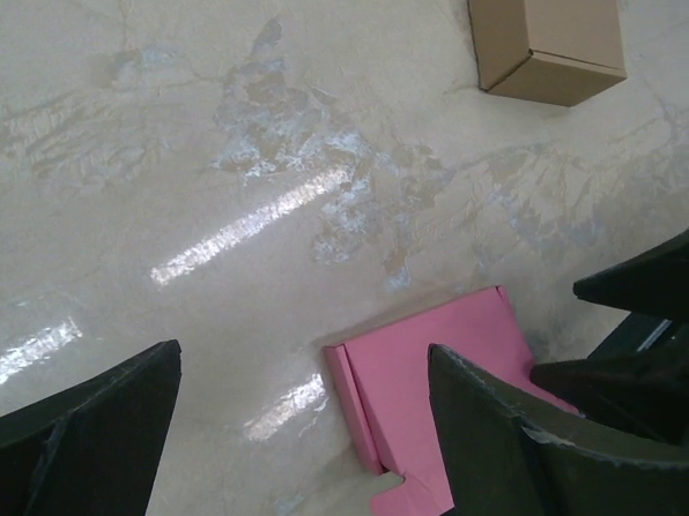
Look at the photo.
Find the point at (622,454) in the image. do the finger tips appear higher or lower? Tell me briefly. In the image, the finger tips appear higher than the point at (622,454).
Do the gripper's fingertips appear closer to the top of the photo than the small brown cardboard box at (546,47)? No.
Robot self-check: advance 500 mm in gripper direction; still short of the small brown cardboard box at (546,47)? No.
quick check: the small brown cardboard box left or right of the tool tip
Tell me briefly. Right, no doubt.
